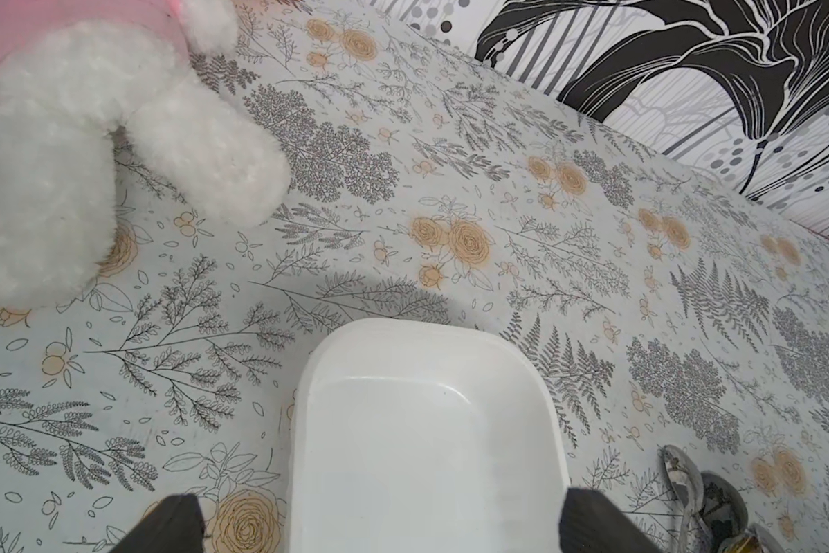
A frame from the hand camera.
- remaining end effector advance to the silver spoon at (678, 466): 21 centimeters
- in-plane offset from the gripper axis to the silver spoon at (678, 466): 25 centimeters right; 24 centimeters down
